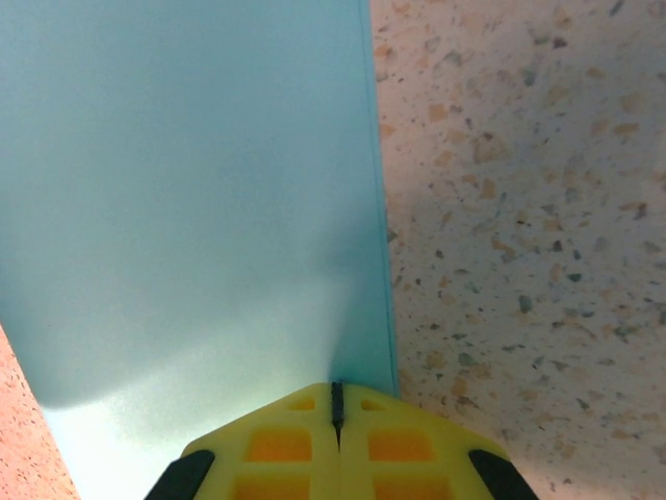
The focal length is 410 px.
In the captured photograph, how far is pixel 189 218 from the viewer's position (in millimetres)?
94

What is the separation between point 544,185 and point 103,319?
0.122 m

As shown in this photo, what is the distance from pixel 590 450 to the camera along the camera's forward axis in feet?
0.240

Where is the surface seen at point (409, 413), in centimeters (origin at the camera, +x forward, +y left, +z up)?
(7.5, -1.4, -2.9)

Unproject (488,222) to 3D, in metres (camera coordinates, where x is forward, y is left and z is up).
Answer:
(0.068, -0.026, 0.005)

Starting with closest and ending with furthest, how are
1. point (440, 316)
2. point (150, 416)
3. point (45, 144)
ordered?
point (440, 316) < point (45, 144) < point (150, 416)

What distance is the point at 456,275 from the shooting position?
0.073 m

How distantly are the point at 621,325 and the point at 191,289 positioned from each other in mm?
90

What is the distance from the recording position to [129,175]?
0.320ft

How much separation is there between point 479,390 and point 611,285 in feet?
0.100

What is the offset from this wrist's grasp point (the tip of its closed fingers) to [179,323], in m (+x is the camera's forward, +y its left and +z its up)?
(0.015, 0.043, 0.016)

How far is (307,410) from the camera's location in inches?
3.02

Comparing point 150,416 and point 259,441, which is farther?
point 150,416

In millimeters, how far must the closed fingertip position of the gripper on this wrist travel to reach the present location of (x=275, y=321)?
24

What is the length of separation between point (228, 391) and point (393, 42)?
9.1cm

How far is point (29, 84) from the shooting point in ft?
0.332

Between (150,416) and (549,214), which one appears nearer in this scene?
(549,214)

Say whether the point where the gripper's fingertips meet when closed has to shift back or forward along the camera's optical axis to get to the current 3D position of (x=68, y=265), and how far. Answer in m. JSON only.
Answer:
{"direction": "forward", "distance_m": 0.028}

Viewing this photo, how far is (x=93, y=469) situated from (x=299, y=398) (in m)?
0.127

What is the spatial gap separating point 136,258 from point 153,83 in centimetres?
4.5

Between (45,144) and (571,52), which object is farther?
(45,144)

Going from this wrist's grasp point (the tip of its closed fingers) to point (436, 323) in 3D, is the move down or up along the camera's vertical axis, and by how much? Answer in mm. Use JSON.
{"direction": "up", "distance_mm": 21}

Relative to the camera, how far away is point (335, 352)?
3.53 inches

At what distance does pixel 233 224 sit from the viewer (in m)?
0.090

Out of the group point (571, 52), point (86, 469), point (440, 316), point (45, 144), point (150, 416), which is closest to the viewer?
point (571, 52)

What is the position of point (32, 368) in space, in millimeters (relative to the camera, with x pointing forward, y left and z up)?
(149, 111, -42)

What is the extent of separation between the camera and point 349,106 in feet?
0.233
